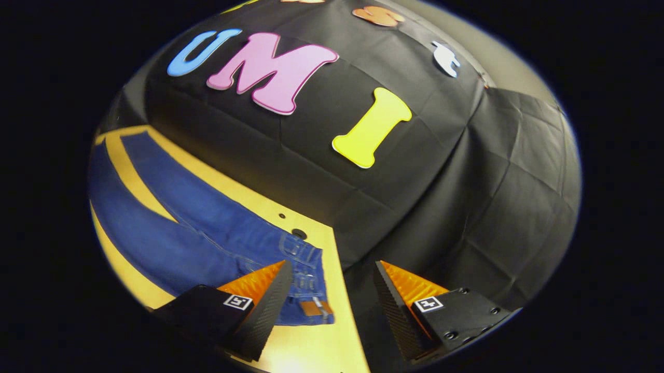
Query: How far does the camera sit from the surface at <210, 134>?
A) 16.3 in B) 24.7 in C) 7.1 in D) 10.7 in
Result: A
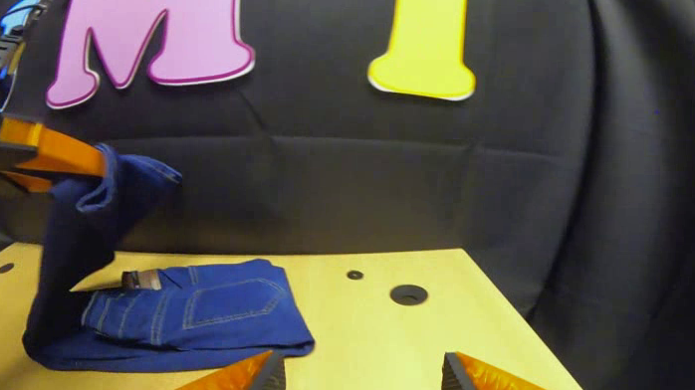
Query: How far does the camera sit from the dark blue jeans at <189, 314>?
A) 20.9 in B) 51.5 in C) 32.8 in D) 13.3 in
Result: D
